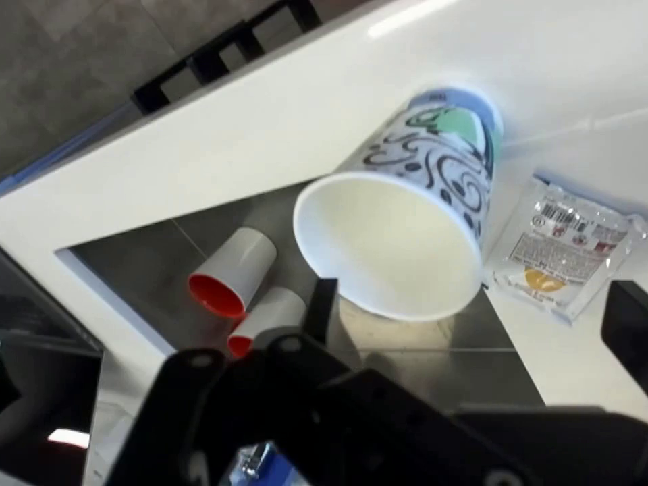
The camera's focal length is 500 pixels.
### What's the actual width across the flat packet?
0.07 m

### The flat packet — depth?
0.31 m

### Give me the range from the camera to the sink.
0.71 m

